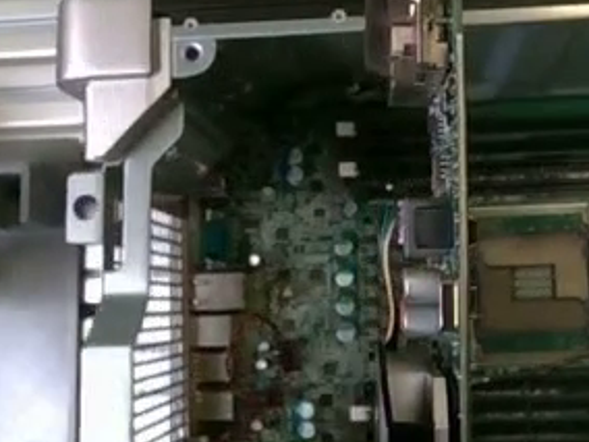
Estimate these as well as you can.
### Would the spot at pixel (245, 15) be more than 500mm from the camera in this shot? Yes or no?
no

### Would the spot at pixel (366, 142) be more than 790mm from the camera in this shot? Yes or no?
no

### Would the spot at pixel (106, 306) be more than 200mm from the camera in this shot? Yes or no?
yes

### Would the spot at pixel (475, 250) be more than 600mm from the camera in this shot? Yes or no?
no

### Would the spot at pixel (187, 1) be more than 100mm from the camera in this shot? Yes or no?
yes

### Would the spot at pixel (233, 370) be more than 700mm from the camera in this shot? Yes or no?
no

